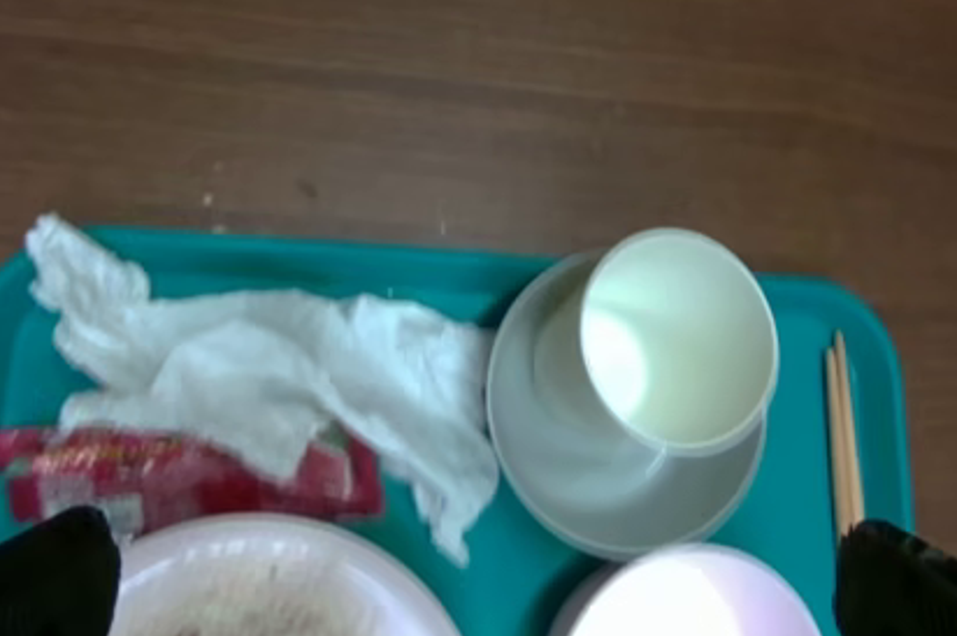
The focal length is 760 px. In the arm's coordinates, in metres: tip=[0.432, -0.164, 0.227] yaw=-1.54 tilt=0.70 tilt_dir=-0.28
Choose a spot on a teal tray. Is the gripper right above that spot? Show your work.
Teal tray: at (502, 595)
Spot straight below the gripper: (340, 475)
Gap right in the image: about 0.071 m
Gap up in the image: about -0.051 m
Image right, in the arm's axes = (cos(yaw), sin(yaw)) = (cos(-1.54), sin(-1.54)) = (0.031, -1.000)
Image up, in the arm's axes = (-sin(yaw), cos(yaw)) = (1.000, 0.031)
Move = gap right * image right + gap up * image up = 0.071 * (0.031, -1.000) + (-0.051) * (1.000, 0.031) = (-0.049, -0.073) m
New position = tip + move = (0.432, -0.164) + (-0.049, -0.073) = (0.383, -0.237) m
Length of the move = sqrt((-0.049)^2 + (-0.073)^2) = 0.088 m
Lined up (within 0.02 m)? 0.088 >= 0.02, so no
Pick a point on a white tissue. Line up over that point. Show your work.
White tissue: at (238, 365)
Spot straight below the gripper: (340, 475)
Gap right in the image: about -0.040 m
Gap up in the image: about 0.039 m
Image right, in the arm's axes = (cos(yaw), sin(yaw)) = (cos(-1.54), sin(-1.54)) = (0.031, -1.000)
Image up, in the arm's axes = (-sin(yaw), cos(yaw)) = (1.000, 0.031)
Move = gap right * image right + gap up * image up = -0.040 * (0.031, -1.000) + 0.039 * (1.000, 0.031) = (0.038, 0.041) m
New position = tip + move = (0.432, -0.164) + (0.038, 0.041) = (0.470, -0.123) m
Length of the move = sqrt(0.038^2 + 0.041^2) = 0.056 m
Lined up before moving (within 0.02 m)? 0.056 >= 0.02, so no
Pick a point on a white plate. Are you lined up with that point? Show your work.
White plate: at (242, 581)
Spot straight below the gripper: (340, 475)
Gap right in the image: about -0.034 m
Gap up in the image: about -0.042 m
Image right, in the arm's axes = (cos(yaw), sin(yaw)) = (cos(-1.54), sin(-1.54)) = (0.031, -1.000)
Image up, in the arm's axes = (-sin(yaw), cos(yaw)) = (1.000, 0.031)
Move = gap right * image right + gap up * image up = -0.034 * (0.031, -1.000) + (-0.042) * (1.000, 0.031) = (-0.043, 0.033) m
New position = tip + move = (0.432, -0.164) + (-0.043, 0.033) = (0.389, -0.131) m
Length of the move = sqrt((-0.043)^2 + 0.033^2) = 0.054 m
Lined up (within 0.02 m)? 0.054 >= 0.02, so no
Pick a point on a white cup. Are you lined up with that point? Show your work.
White cup: at (656, 347)
Spot straight below the gripper: (340, 475)
Gap right in the image: about 0.099 m
Gap up in the image: about 0.046 m
Image right, in the arm's axes = (cos(yaw), sin(yaw)) = (cos(-1.54), sin(-1.54)) = (0.031, -1.000)
Image up, in the arm's axes = (-sin(yaw), cos(yaw)) = (1.000, 0.031)
Move = gap right * image right + gap up * image up = 0.099 * (0.031, -1.000) + 0.046 * (1.000, 0.031) = (0.049, -0.098) m
New position = tip + move = (0.432, -0.164) + (0.049, -0.098) = (0.481, -0.262) m
Length of the move = sqrt(0.049^2 + (-0.098)^2) = 0.110 m
Lined up (within 0.02 m)? 0.110 >= 0.02, so no
